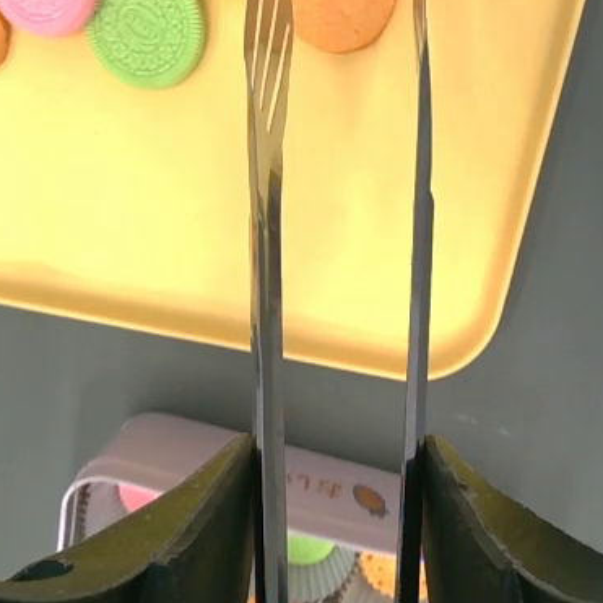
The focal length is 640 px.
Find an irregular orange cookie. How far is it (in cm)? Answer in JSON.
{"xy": [342, 2], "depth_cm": 22.3}
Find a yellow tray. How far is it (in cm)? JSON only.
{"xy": [67, 192], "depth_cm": 26.0}
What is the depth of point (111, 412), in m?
0.297
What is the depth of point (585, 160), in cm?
24.4
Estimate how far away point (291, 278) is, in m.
0.267
